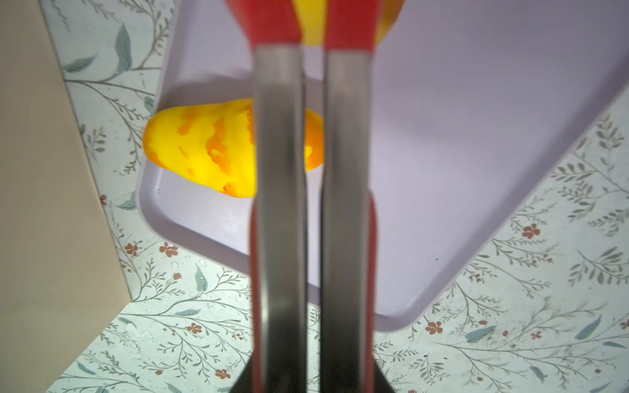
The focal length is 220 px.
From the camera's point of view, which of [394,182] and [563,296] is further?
[563,296]

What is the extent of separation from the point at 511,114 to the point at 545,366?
0.285m

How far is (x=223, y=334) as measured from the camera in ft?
0.795

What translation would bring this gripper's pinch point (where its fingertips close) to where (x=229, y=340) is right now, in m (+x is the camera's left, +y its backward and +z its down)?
(0.092, -0.151, 0.106)

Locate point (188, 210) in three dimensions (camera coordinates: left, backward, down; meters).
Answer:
(0.106, -0.189, 0.015)

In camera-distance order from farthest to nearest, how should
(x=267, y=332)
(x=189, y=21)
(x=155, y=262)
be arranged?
1. (x=155, y=262)
2. (x=189, y=21)
3. (x=267, y=332)

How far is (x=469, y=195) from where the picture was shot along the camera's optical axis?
7.04 inches

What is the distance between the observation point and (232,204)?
7.33 inches

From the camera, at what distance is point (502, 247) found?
0.199 metres

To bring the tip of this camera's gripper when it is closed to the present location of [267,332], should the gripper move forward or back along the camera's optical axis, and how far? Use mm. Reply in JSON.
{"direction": "back", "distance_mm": 45}

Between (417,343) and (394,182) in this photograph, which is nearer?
(394,182)

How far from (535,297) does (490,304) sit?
42mm

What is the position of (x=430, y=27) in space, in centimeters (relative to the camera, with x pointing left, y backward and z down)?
(-7.5, -14.0, -9.8)

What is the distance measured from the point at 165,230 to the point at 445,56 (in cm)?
24.5

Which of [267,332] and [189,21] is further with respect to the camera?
[189,21]

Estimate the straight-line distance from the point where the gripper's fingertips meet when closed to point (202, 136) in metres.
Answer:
0.110

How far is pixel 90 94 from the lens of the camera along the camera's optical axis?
6.35 inches

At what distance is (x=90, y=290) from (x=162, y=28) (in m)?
0.202

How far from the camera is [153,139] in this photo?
138 mm

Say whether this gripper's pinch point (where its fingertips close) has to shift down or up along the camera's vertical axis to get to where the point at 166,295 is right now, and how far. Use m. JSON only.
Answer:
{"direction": "down", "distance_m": 0.050}

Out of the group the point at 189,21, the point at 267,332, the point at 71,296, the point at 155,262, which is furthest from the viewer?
the point at 155,262

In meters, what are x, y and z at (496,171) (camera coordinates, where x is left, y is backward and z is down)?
(-0.143, -0.171, -0.015)

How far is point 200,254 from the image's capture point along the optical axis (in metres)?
0.189

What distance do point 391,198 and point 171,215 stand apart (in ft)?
0.617

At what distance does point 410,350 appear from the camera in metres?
0.246

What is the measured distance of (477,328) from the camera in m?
0.233

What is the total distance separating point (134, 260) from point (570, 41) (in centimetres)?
37.6
